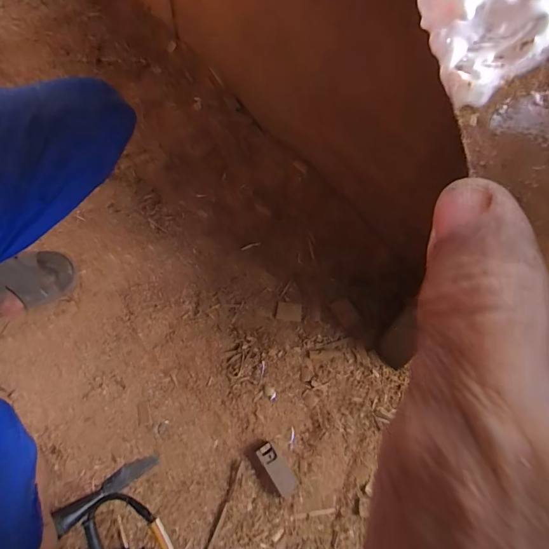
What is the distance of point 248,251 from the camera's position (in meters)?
0.804

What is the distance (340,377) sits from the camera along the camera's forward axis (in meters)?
0.681

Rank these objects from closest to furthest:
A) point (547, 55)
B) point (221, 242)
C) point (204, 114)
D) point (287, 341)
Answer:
point (547, 55), point (287, 341), point (221, 242), point (204, 114)

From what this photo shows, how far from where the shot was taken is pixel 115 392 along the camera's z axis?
0.642 m

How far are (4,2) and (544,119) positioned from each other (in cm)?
169.4

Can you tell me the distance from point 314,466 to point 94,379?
0.399m

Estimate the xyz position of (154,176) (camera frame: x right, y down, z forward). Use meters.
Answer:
(-0.288, -0.233, 0.895)

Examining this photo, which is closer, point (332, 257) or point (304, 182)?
point (332, 257)

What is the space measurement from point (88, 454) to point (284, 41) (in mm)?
852

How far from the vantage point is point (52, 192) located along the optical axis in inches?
19.88

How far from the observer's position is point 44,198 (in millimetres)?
500

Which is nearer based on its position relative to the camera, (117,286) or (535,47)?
(535,47)

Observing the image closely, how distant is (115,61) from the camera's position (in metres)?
1.053

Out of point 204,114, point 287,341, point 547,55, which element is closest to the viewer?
point 547,55

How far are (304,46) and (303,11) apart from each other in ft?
0.189

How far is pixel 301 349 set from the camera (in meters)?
0.701

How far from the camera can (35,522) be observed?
28.5cm

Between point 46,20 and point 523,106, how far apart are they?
1519 millimetres

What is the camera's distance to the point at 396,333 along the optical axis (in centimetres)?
70.2

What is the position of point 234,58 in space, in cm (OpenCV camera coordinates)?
(-10.4, -56.4, 97.9)

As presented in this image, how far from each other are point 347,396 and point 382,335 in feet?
0.435

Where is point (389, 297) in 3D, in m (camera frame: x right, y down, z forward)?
(0.226, 0.045, 0.733)

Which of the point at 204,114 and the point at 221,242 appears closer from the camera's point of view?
the point at 221,242
